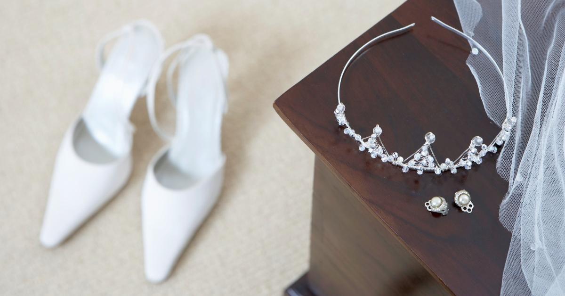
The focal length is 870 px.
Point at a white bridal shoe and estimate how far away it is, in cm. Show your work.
Location: (185, 155)
Opposite edges: (161, 281), (205, 36)
Span in pixels = sqrt((205 - 161)^2 + (281 - 36)^2) = 249 px
Real span: about 23.0 cm
Distance = focal length * real span / span in pixels = 870 * 23.0 / 249 = 80.4 cm
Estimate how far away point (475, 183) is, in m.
0.527
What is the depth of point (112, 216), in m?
0.821
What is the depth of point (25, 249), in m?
0.801
